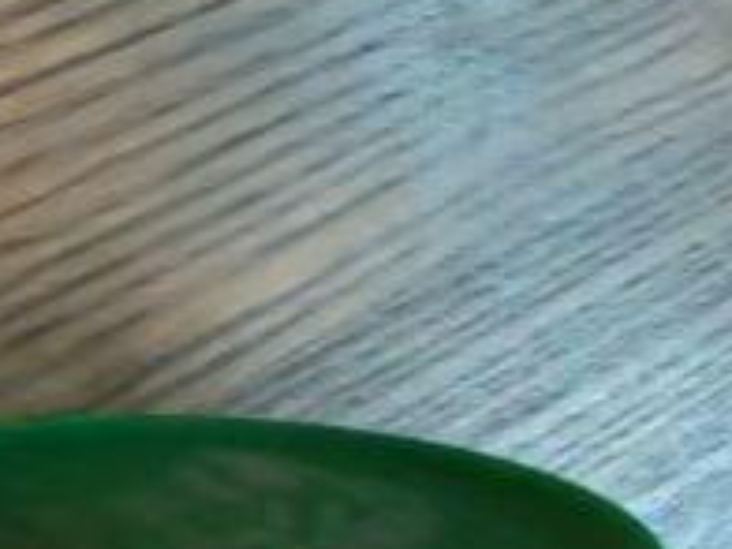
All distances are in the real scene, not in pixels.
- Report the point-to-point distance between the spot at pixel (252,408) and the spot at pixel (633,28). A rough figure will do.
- 0.07 m
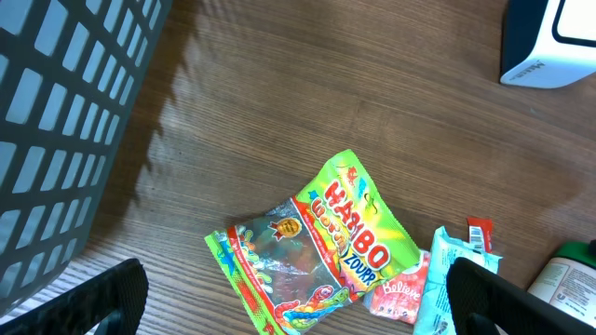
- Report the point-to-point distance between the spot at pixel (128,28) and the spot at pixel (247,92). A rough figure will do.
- 0.13 m
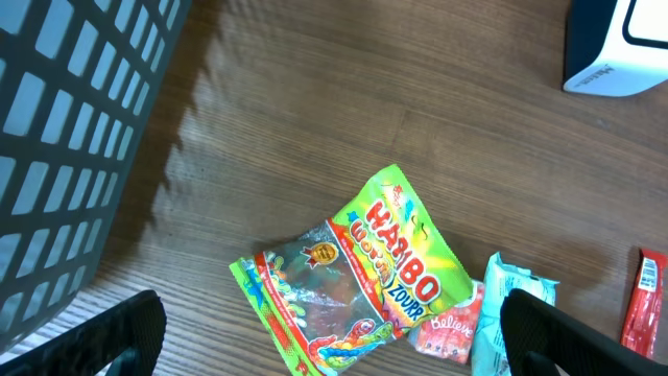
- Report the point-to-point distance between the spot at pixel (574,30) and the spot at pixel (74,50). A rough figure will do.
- 0.44 m
